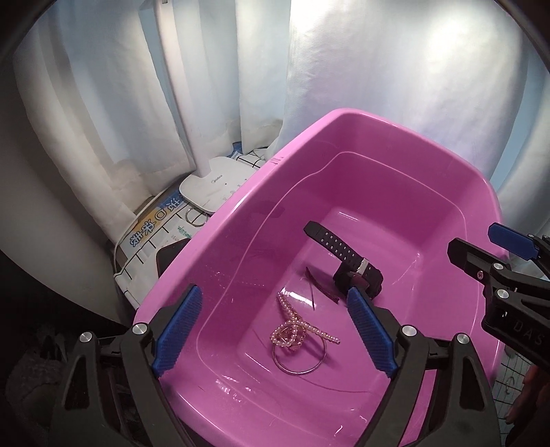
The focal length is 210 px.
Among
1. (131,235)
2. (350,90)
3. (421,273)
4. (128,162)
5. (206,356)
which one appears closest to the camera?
(206,356)

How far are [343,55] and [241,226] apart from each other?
0.241m

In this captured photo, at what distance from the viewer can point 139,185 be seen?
0.388 meters

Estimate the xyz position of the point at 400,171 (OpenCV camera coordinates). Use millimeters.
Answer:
(181, -85, 257)

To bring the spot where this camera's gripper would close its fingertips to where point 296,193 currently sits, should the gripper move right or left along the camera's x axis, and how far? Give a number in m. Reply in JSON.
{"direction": "right", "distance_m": 0.024}

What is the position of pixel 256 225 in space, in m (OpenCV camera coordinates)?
(-0.016, -0.004, 0.179)

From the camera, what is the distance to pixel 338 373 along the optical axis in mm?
227

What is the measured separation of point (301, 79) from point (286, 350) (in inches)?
13.71

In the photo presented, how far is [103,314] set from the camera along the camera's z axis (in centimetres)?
41.2

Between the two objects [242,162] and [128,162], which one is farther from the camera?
[242,162]

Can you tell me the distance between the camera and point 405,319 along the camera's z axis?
255mm

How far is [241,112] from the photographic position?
0.387 metres

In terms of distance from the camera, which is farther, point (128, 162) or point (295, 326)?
point (128, 162)

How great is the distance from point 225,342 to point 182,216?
0.270m

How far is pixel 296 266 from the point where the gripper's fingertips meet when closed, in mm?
189

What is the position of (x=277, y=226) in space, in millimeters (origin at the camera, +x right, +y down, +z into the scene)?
(3, -4, 216)

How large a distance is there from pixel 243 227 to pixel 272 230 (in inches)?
2.00

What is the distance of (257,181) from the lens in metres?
0.162

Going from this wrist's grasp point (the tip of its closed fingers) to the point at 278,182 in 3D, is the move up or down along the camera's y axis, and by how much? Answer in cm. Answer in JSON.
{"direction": "up", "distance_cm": 7.6}

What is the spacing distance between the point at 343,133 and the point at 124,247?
0.447 meters

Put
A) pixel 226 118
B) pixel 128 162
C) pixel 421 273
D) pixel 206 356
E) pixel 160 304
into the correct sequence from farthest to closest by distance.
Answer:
pixel 226 118 → pixel 128 162 → pixel 421 273 → pixel 206 356 → pixel 160 304

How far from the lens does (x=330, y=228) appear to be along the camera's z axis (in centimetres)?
35.2

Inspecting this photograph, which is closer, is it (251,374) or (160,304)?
(160,304)

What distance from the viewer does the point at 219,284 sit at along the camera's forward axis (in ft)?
0.534

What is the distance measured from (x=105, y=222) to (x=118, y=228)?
40 millimetres

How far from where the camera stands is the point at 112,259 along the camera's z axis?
0.353 metres

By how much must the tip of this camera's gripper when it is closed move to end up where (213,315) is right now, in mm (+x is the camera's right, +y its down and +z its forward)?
(-54, 41, 40)
